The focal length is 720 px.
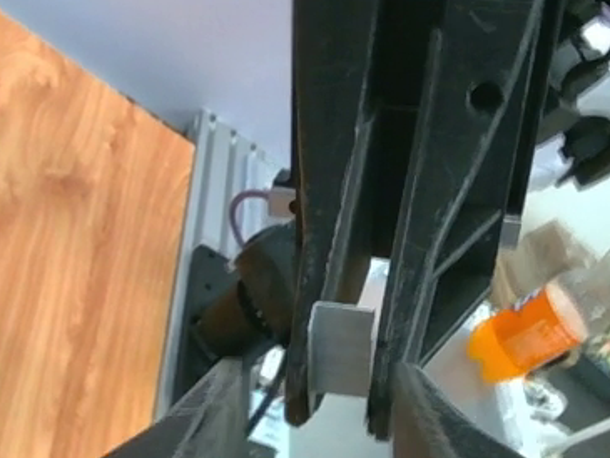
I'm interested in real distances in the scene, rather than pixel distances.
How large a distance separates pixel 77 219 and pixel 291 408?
0.48 m

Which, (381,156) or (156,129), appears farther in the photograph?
(156,129)

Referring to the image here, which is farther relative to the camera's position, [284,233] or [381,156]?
[284,233]

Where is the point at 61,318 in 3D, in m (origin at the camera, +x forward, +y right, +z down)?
(0.524, -0.177, 0.065)

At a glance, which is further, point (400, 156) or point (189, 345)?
point (189, 345)

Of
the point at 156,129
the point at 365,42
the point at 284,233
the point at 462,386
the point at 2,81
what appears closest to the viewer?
the point at 365,42

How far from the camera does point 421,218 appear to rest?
0.540ft

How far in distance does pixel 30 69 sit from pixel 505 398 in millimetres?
726

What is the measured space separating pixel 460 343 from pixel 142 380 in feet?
1.80

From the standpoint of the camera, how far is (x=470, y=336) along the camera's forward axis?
3.286 feet

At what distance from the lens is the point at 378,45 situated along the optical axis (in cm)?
18.1

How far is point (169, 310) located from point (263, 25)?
323mm

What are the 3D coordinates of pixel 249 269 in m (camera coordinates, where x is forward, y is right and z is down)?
(0.543, -0.041, 0.031)

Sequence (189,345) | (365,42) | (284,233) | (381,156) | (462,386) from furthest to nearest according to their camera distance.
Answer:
1. (462,386)
2. (189,345)
3. (284,233)
4. (381,156)
5. (365,42)

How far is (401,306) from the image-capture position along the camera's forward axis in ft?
0.52

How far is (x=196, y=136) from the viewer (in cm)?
80.2

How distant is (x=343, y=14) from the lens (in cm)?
17.6

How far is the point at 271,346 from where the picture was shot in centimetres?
58.7

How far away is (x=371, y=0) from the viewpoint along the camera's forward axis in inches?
6.85

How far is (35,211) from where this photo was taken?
22.36 inches

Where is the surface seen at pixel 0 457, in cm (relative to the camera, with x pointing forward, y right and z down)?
(43.2, -18.5, 13.9)

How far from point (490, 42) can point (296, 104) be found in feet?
0.15

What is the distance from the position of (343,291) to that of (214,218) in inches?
22.34
